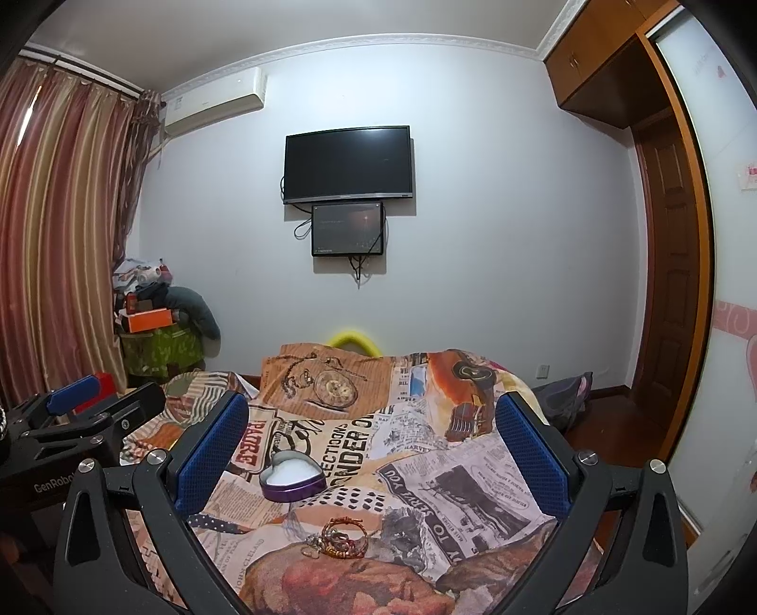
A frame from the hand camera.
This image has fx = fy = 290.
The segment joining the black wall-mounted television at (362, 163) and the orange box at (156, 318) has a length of 144.6 cm.
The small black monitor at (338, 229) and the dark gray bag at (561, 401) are 157.0 cm apart.
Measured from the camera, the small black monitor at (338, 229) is 153.0 cm away.
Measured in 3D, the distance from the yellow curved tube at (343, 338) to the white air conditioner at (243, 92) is 173.7 cm.
